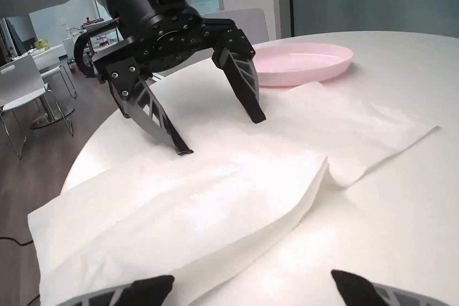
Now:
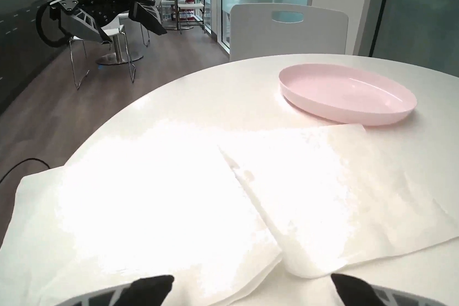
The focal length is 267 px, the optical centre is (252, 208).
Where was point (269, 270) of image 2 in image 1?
[301, 194]
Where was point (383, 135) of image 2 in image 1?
[340, 84]
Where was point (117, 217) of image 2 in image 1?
[141, 203]
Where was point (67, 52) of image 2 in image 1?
[0, 126]
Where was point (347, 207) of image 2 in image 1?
[339, 136]
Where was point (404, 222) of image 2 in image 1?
[389, 133]
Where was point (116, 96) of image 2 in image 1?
[60, 154]
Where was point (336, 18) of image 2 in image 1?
[253, 13]
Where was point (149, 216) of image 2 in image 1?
[171, 193]
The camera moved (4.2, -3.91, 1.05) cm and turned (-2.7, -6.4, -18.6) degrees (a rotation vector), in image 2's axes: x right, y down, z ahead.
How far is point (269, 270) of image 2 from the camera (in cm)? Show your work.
In image 1: (301, 194)
Lens distortion: small
With the camera's turn undone = (301, 194) rotated by (2.7, 6.4, 18.6) degrees = (336, 203)
Parallax in x = 336 − 269 = 67 px
Pixels from centre = 336 − 252 = 84 px
Depth = (focal length × move right − pixels from centre × move ahead) ÷ parallax = (267 × 4.2 − 84 × 1.05) ÷ 67 = (1121.4 − 88.2) ÷ 67 = 1033.2 ÷ 67 = 15.4 cm
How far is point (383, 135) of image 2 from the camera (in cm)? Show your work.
In image 1: (340, 84)
Lens distortion: too large to triangulate
Depth ≈ 28.2 cm
